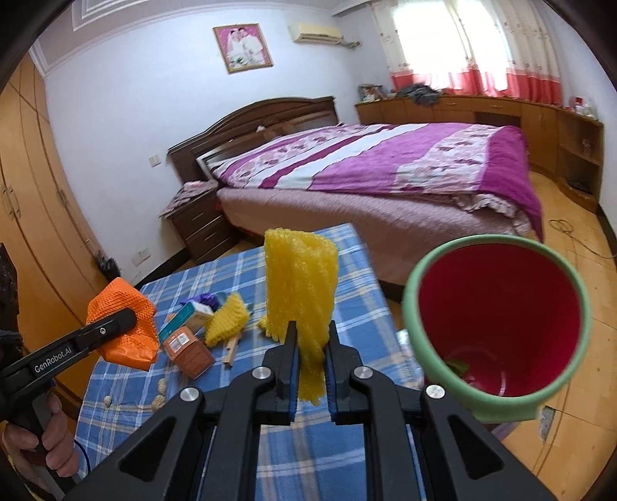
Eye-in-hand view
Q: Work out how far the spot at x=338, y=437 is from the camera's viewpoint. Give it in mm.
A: roughly 171 millimeters
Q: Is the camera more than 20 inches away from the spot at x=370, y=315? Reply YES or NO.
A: NO
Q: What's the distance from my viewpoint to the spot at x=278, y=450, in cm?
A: roughly 17.2 centimeters
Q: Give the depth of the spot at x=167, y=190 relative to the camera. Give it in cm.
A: roughly 168.1 centimeters
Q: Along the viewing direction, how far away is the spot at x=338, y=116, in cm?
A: roughly 257.5 centimeters
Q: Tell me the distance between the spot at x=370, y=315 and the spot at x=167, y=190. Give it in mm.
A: roughly 2034 millimeters
